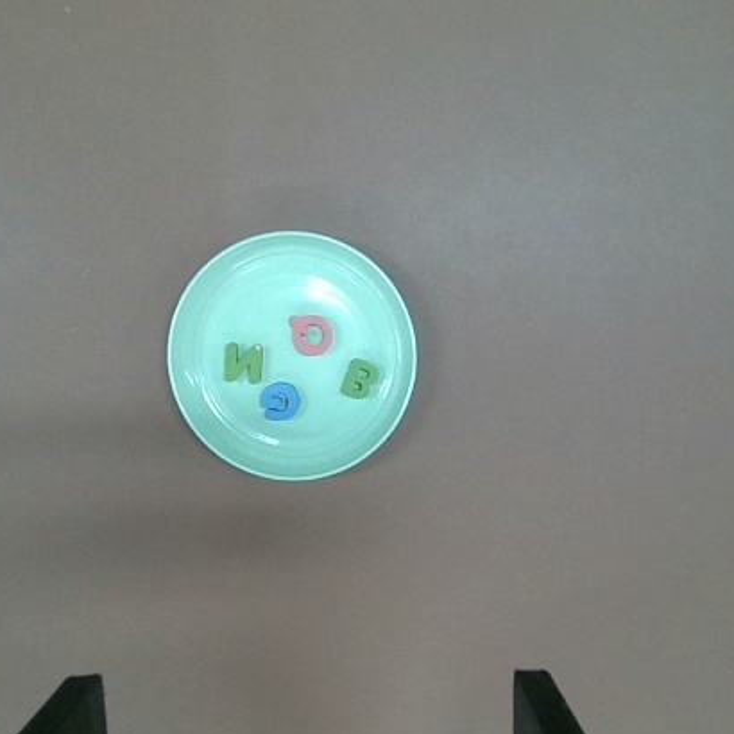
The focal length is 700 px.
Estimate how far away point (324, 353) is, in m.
0.571
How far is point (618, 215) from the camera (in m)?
0.551
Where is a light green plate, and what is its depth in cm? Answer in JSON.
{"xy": [292, 358], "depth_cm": 57.2}
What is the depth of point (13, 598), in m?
0.620
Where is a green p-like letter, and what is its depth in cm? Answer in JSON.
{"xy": [249, 362], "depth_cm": 57.2}
